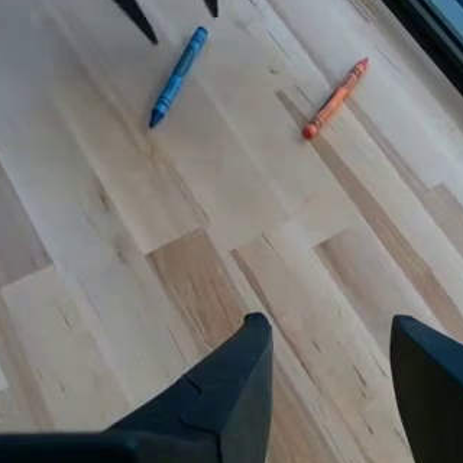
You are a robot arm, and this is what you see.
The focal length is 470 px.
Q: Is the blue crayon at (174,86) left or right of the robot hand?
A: left
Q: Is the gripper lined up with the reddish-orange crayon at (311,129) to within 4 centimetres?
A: Yes.
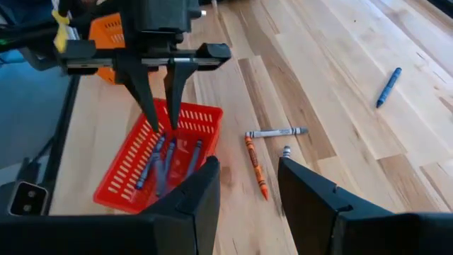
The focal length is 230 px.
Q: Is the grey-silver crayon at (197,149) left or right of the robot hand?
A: left
